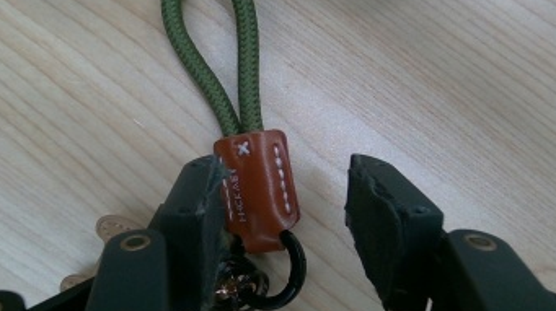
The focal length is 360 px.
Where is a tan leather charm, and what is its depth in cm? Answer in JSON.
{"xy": [258, 194], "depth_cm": 10.7}
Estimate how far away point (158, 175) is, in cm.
12.6
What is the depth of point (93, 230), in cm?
12.4
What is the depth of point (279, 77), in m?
0.128
